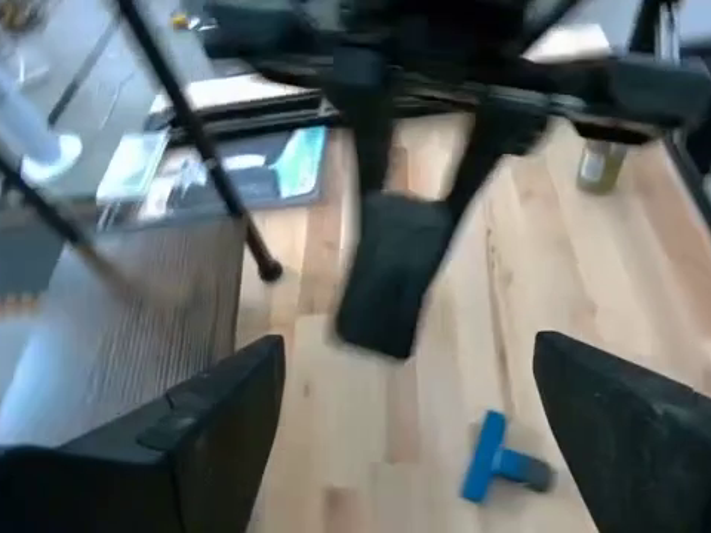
Measure the straight-line distance from the table at x=452, y=356 to the spot at pixel x=114, y=202. Use millimetres. Spell it out. Four hundred sixty-five millimetres.
What's the distance to the table at x=452, y=356 from the camera position (millimetres)? Spell it out. Four hundred seventy-nine millimetres.
Say whether the spot at pixel x=114, y=202 sits closer to the lens than the spot at pixel x=384, y=373 does. Yes or no? No.
Give the depth of the spot at pixel x=117, y=317 relative to the camera. Use millimetres. Spell it out. Four hundred thirty-eight millimetres.
Distance, the spot at pixel x=2, y=76 to the spot at pixel x=369, y=464 (millimetres)? Spell it out. Two thousand two hundred eighty-six millimetres.
camera to the spot at pixel x=411, y=490 distance pls
Use millimetres. Spell it out. Four hundred eleven millimetres.
